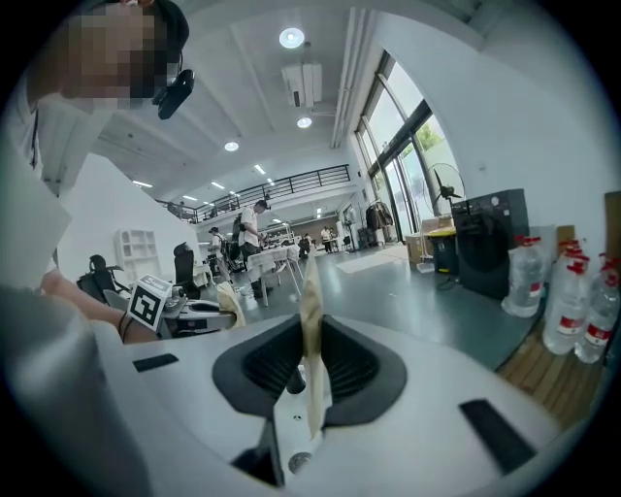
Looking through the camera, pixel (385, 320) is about 1.05m away.
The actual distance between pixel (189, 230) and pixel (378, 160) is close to 6.32m.
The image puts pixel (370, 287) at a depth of 1.78m.
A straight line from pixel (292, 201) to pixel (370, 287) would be 4.93m long.
